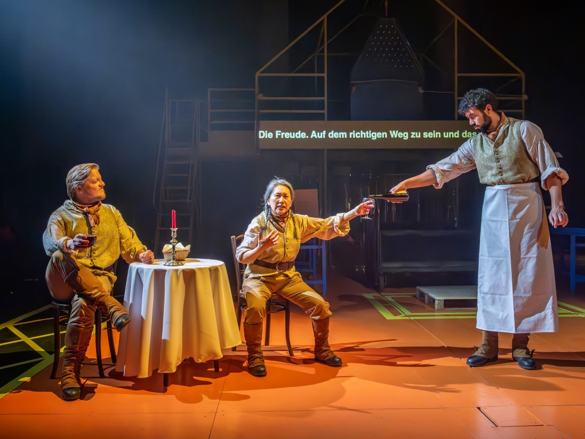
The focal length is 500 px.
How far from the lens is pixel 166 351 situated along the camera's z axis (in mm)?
2774

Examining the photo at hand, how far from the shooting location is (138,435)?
2.21 meters

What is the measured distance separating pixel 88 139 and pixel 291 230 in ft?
16.0

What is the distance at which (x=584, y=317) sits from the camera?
184 inches

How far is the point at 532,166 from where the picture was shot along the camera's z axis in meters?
3.05

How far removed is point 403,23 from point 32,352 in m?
8.90

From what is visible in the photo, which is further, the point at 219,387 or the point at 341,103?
the point at 341,103

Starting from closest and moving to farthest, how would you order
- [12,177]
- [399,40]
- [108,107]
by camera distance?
[12,177] < [108,107] < [399,40]

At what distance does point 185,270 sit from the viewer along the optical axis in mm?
2859

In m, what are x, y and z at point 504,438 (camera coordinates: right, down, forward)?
(0.90, 0.93, 2.11)

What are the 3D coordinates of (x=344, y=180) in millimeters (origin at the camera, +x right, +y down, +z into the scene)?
(1097, -817, 10602)

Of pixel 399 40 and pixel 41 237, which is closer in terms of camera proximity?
pixel 41 237

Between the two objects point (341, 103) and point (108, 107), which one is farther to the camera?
point (341, 103)

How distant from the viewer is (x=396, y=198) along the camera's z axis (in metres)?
3.24

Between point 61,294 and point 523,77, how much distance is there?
7.52 meters

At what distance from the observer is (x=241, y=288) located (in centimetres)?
334

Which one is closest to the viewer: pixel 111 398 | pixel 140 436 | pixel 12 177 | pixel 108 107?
pixel 140 436

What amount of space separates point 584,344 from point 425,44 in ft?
25.4

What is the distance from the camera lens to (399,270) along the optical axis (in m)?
6.46

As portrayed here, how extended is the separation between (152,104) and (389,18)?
4.61 metres

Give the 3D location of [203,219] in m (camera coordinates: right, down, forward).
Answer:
(-1.75, 0.01, 9.86)

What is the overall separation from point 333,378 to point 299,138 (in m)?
5.27

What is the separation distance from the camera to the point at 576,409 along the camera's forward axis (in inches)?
95.5
